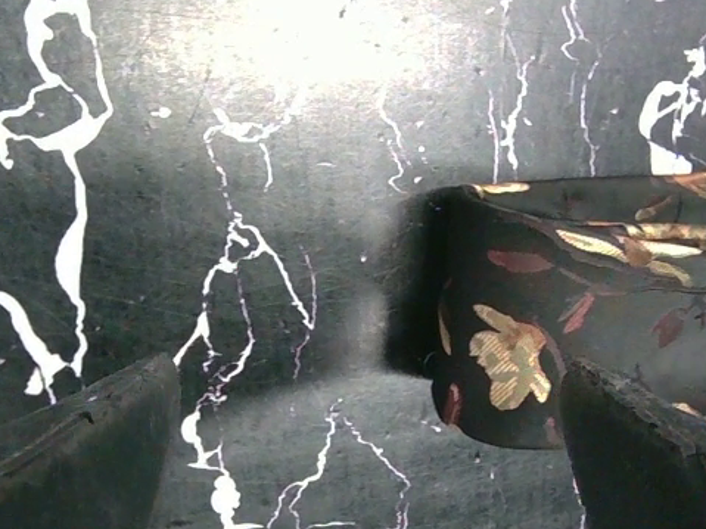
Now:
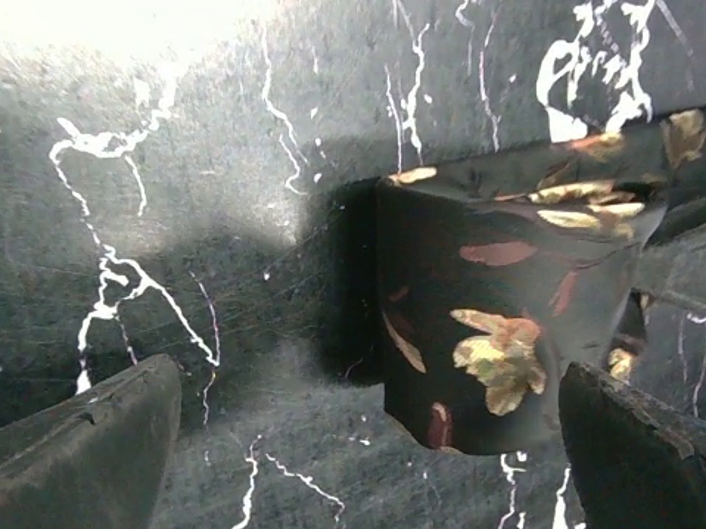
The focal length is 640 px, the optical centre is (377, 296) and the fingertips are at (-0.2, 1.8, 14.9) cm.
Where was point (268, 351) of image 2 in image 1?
[357, 325]
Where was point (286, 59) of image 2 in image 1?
[401, 77]
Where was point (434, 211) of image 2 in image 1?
[477, 216]
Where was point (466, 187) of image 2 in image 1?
[558, 207]
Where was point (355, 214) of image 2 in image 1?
[448, 216]
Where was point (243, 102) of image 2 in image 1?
[360, 109]
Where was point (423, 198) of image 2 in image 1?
[475, 205]
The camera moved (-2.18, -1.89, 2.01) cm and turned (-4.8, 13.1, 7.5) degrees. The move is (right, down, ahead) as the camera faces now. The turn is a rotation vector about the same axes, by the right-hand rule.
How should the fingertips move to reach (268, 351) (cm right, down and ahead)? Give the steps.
Match in image 1: (357, 325)
Lens distortion: small
With the camera's turn undone = (357, 325) rotated by (4.8, -13.1, -7.5) degrees = (208, 284)
Shift in y = 284 - 351 = -67 px
Pixels from centre = 284 - 296 = -12 px
Depth = (focal length * move down - pixels from centre * move ahead) / shift = (640 * (-1.89) - (-12) * 2.01) / (-67) = (-1209.6 - (-24.12)) / (-67) = -1185.48 / (-67) = 17.7 cm
Right of the camera = (x - centre x) * depth / focal length = (268 - 377) * 17.7 / 640 = -3.0 cm
Down from the camera = (y - centre y) * depth / focal length = (351 - 296) * 17.7 / 640 = 1.5 cm
From the fingertips = (right, down, depth) - fingertips = (-3.0, 1.5, 17.7) - (-0.2, 1.8, 14.9) = (-2.8, -0.3, 2.8) cm
Between the fingers? no
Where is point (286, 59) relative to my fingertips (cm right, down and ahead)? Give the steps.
Match in image 1: (401, 77)
Lens distortion: small
With the camera's turn undone = (401, 77) rotated by (4.8, -13.1, -7.5) degrees = (217, 18)
Shift in x = 217 - 286 = -69 px
Pixels from centre = 217 - 377 = -160 px
Depth = (focal length * move right - pixels from centre * move ahead) / shift = (640 * (-2.18) - (-160) * 2.01) / (-69) = (-1395.2 - (-321.6)) / (-69) = -1073.6 / (-69) = 15.6 cm
Right of the camera = (x - centre x) * depth / focal length = (286 - 377) * 15.6 / 640 = -2.2 cm
Down from the camera = (y - centre y) * depth / focal length = (59 - 296) * 15.6 / 640 = -5.8 cm
From the fingertips = (right, down, depth) - fingertips = (-2.2, -5.8, 15.6) - (-0.2, 1.8, 14.9) = (-2.0, -7.6, 0.7) cm
Between the fingers? no
